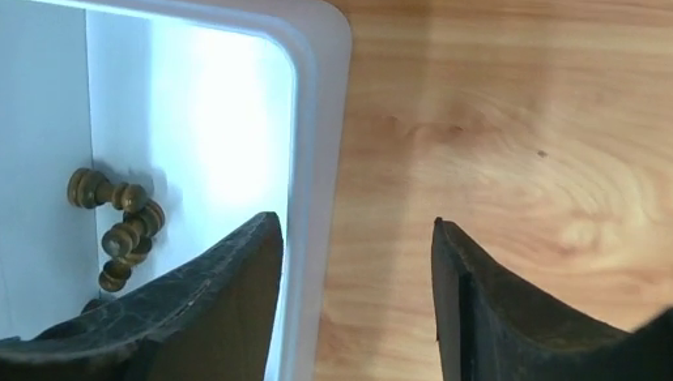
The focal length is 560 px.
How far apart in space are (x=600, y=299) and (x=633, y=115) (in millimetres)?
74

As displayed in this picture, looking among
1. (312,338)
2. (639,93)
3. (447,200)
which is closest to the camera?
(639,93)

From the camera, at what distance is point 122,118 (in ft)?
0.732

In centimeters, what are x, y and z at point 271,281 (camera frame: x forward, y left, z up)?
(13.8, 1.5, -2.2)

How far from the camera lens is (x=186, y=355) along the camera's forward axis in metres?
0.080

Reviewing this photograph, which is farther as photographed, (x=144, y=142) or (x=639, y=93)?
(x=144, y=142)

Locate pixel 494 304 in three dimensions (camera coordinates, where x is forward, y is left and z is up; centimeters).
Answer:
(8.5, -2.4, -1.7)

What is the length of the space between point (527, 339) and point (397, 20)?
0.142m

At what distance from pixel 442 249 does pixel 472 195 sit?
0.091 m

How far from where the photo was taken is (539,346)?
0.204ft

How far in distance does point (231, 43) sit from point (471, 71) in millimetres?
85

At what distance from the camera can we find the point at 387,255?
0.224m

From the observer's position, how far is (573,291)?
0.701ft

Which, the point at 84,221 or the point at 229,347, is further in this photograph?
the point at 84,221

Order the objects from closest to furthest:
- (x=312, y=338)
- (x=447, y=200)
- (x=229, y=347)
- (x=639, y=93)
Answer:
1. (x=229, y=347)
2. (x=639, y=93)
3. (x=447, y=200)
4. (x=312, y=338)

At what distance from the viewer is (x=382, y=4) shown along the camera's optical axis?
0.186m

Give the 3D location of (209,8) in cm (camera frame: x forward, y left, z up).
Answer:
(15.1, 3.4, 4.9)

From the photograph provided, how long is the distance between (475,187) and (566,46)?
0.059m

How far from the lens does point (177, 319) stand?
8.2cm

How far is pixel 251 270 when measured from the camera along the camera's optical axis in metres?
0.118

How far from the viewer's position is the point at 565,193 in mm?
199

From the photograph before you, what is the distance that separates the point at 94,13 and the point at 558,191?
181 mm

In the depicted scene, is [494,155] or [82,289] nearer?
[494,155]
